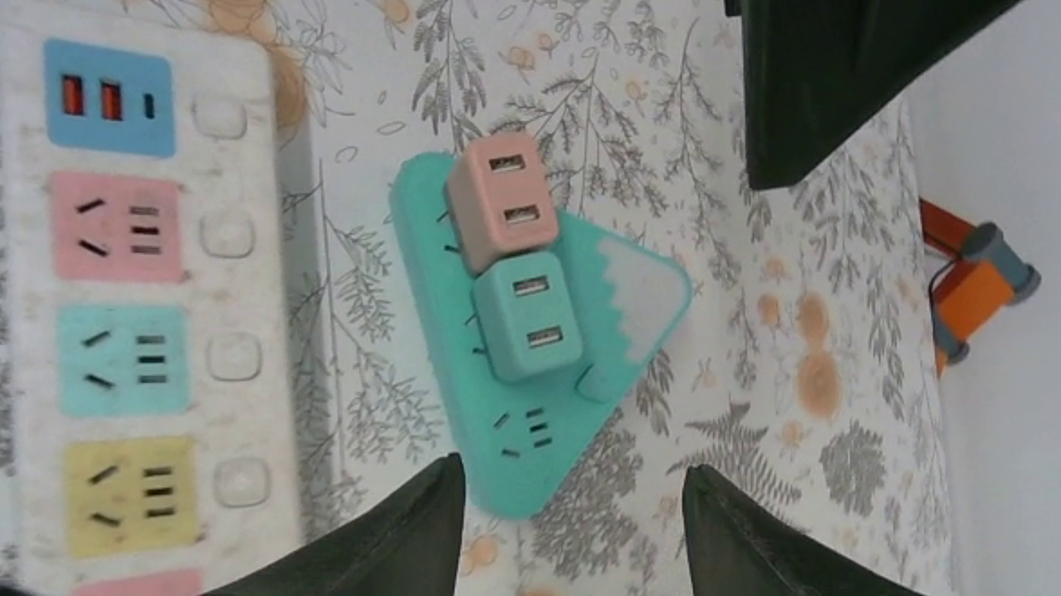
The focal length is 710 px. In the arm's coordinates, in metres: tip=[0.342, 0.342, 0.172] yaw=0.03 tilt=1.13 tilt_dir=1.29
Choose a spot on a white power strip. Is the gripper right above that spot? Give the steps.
White power strip: pixel (141, 219)
Where the gripper would land: (357, 492)
Offset right in the picture ≈ -0.083 m
Offset up in the picture ≈ 0.085 m
Picture right, in the arm's axes = (cos(yaw), sin(yaw)) = (cos(0.03), sin(0.03)) = (1.000, 0.030)
Picture up, in the arm's axes = (-sin(yaw), cos(yaw)) = (-0.030, 1.000)
Move = offset right × picture right + offset up × picture up = -0.083 × (1.000, 0.030) + 0.085 × (-0.030, 1.000) = (-0.086, 0.083) m
Goal = tip + move = (0.342, 0.342) + (-0.086, 0.083) = (0.256, 0.425) m
Length of the move = √((-0.086)² + 0.083²) = 0.120 m
Lined up (within 0.02 m)? 0.120 ≥ 0.02, so no
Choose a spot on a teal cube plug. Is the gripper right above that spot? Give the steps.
Teal cube plug: pixel (524, 304)
Where the gripper would land: (357, 492)
Offset right in the picture ≈ 0.031 m
Offset up in the picture ≈ 0.062 m
Picture right, in the arm's axes = (cos(yaw), sin(yaw)) = (cos(0.03), sin(0.03)) = (1.000, 0.030)
Picture up, in the arm's axes = (-sin(yaw), cos(yaw)) = (-0.030, 1.000)
Move = offset right × picture right + offset up × picture up = 0.031 × (1.000, 0.030) + 0.062 × (-0.030, 1.000) = (0.029, 0.063) m
Goal = tip + move = (0.342, 0.342) + (0.029, 0.063) = (0.371, 0.405) m
Length of the move = √(0.029² + 0.063²) = 0.069 m
Lined up (within 0.02 m)? 0.069 ≥ 0.02, so no
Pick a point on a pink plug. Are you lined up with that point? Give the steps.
Pink plug: pixel (498, 190)
Where the gripper would land: (357, 492)
Offset right in the picture ≈ 0.020 m
Offset up in the picture ≈ 0.099 m
Picture right, in the arm's axes = (cos(yaw), sin(yaw)) = (cos(0.03), sin(0.03)) = (1.000, 0.030)
Picture up, in the arm's axes = (-sin(yaw), cos(yaw)) = (-0.030, 1.000)
Move = offset right × picture right + offset up × picture up = 0.020 × (1.000, 0.030) + 0.099 × (-0.030, 1.000) = (0.017, 0.100) m
Goal = tip + move = (0.342, 0.342) + (0.017, 0.100) = (0.359, 0.442) m
Length of the move = √(0.017² + 0.100²) = 0.101 m
Lined up (within 0.02 m)? 0.101 ≥ 0.02, so no
